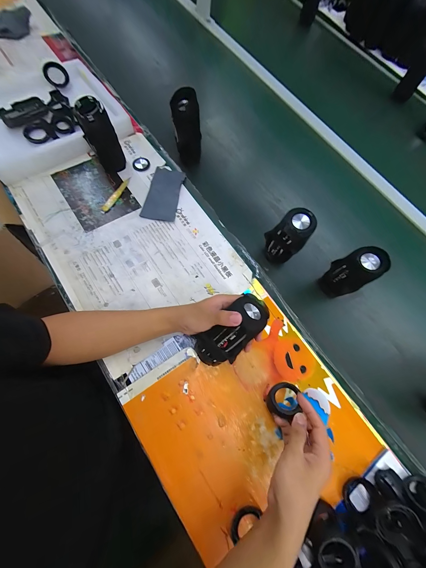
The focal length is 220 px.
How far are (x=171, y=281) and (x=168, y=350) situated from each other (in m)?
0.15

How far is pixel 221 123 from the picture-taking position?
743 mm

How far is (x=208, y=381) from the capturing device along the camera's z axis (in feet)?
1.40

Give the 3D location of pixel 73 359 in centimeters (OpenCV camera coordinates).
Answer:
(-24.3, 13.2, 37.3)

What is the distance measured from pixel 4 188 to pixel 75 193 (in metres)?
0.16

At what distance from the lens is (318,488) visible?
296 millimetres

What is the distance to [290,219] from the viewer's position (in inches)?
16.37

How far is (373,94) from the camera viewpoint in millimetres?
923

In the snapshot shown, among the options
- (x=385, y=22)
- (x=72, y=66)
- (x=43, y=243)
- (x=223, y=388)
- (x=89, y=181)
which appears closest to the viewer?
(x=223, y=388)

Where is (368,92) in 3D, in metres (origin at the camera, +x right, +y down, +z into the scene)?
(0.652, -0.802, 0.932)

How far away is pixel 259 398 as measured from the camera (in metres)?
0.42

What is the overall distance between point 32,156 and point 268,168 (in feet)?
2.63

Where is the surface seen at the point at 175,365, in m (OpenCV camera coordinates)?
(-0.075, 0.162, 0.426)

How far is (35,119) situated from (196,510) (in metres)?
0.94

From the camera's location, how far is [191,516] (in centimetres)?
35.0

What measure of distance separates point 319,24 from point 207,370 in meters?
1.56

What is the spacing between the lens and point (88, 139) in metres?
0.50

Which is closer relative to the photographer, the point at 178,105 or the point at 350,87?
the point at 178,105

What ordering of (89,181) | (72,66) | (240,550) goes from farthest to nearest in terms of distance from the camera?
(72,66) > (89,181) > (240,550)

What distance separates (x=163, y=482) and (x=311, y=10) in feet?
5.80

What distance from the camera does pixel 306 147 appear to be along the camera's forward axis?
33.97 inches

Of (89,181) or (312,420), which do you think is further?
(89,181)

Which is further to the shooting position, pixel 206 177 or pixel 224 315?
pixel 206 177
